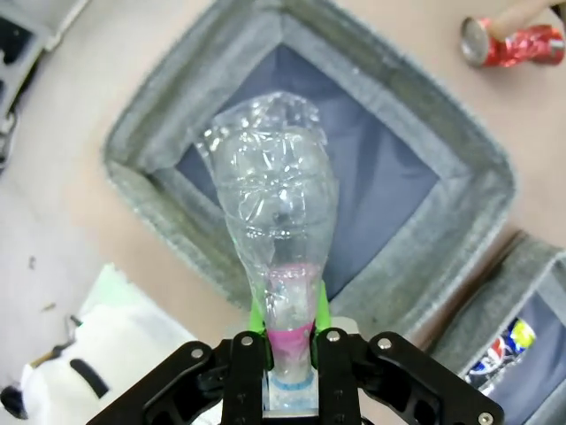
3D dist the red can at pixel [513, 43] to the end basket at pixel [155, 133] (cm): 37.2
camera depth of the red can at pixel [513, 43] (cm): 22.7
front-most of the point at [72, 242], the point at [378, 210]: point at [378, 210]
